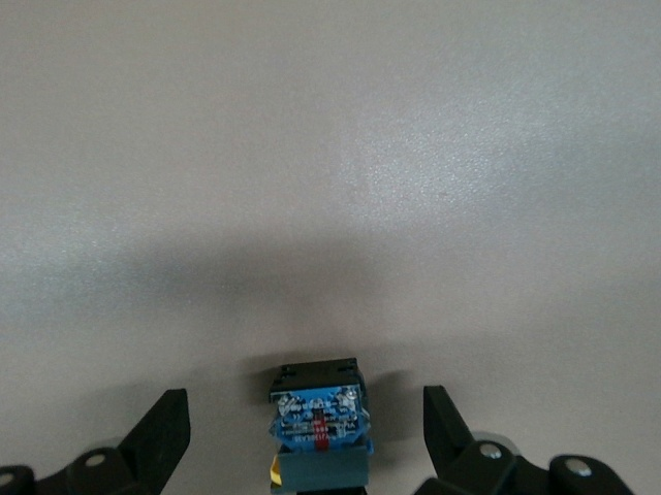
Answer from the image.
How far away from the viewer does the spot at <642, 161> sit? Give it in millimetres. The spot at <642, 161> lies at roughly 156mm from the camera.
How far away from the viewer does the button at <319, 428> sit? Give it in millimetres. The button at <319, 428> lies at roughly 135mm from the camera.
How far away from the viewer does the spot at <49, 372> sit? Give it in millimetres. The spot at <49, 372> lies at roughly 169mm from the camera.
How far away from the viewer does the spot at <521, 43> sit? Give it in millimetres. The spot at <521, 43> lies at roughly 154mm from the camera.
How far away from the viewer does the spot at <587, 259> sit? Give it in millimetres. The spot at <587, 259> lies at roughly 159mm from the camera.
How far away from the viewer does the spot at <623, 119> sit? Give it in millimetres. The spot at <623, 119> lies at roughly 155mm from the camera.
